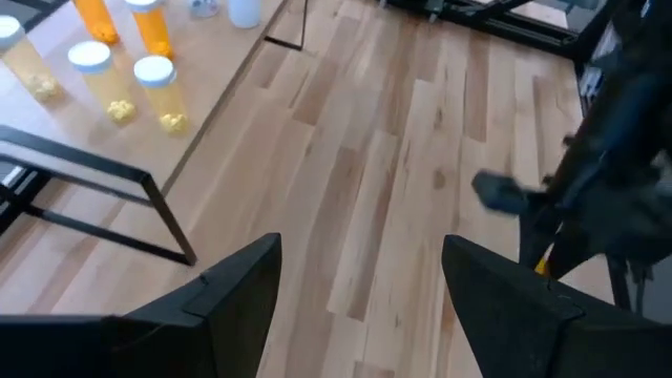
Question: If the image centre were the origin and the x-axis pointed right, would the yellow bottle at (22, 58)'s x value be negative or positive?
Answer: negative

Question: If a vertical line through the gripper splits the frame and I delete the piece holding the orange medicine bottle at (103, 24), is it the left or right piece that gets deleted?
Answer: left

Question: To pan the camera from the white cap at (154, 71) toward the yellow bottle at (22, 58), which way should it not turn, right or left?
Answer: right

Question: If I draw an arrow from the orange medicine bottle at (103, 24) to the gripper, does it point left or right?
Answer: right

